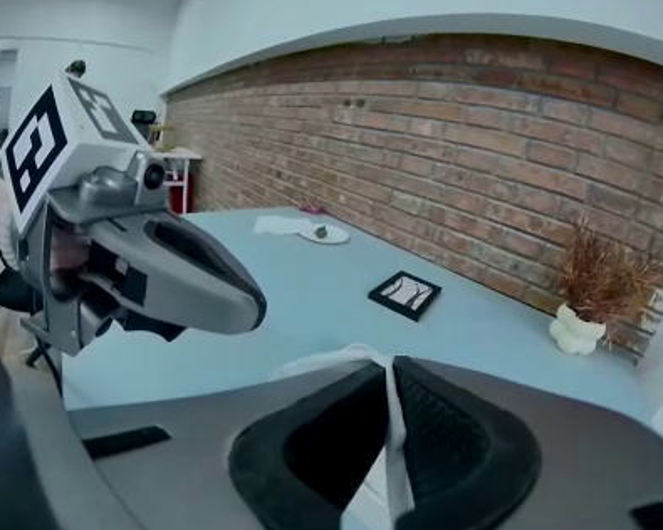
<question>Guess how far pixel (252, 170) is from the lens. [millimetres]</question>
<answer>1448 mm</answer>
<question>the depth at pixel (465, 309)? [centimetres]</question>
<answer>50.3 cm</answer>
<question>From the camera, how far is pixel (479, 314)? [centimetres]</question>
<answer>49.0 cm</answer>
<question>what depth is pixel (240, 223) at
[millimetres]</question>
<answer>789 mm</answer>
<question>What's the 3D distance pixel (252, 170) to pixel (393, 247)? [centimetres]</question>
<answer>106.0 cm</answer>
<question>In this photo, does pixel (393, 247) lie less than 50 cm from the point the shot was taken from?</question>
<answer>no</answer>
